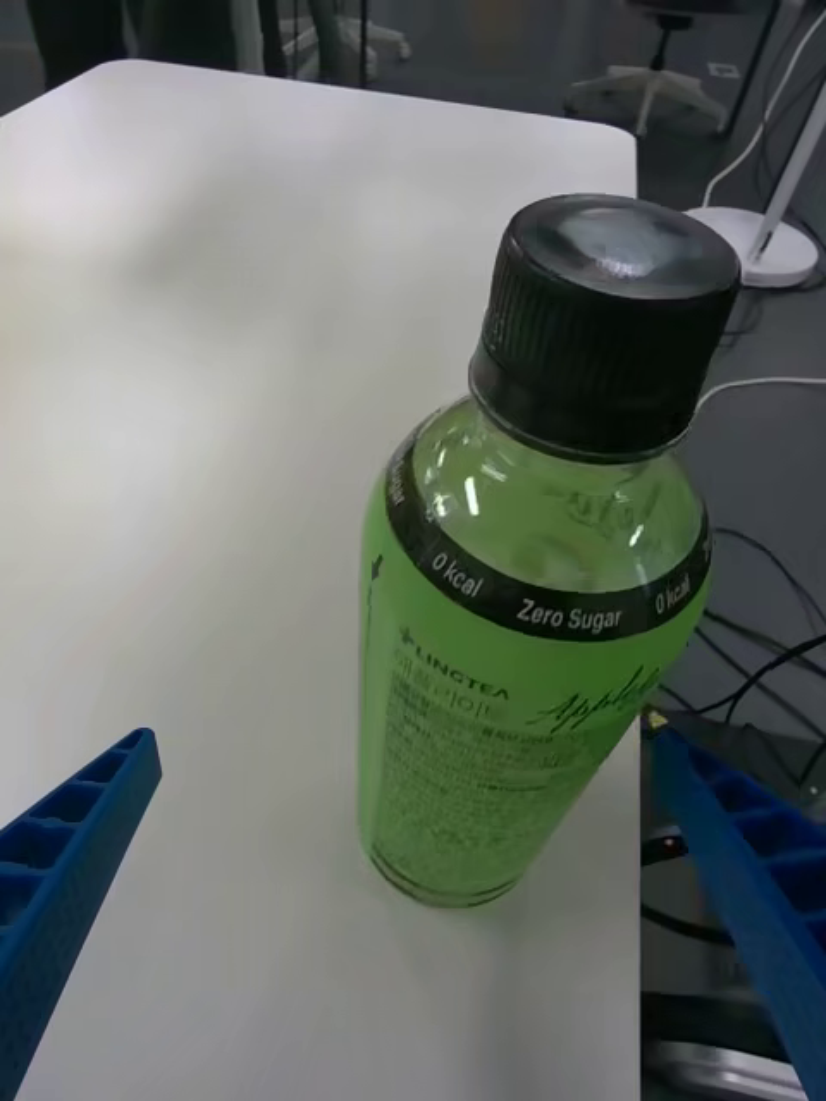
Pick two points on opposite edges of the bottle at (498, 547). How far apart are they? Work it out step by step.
True size ≈ 5.7 cm
Edges: (363, 534), (707, 569)
Apparent size = √((707 - 363)² + (569 - 534)²) = 346 px
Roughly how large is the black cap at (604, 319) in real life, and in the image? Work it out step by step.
True size ≈ 3.4 cm
Edges: (566, 454), (638, 202)
Apparent size = √((638 - 566)² + (454 - 202)²) = 262 px
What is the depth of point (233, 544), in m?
0.32
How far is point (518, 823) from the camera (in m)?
0.15
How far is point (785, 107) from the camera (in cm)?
296.6
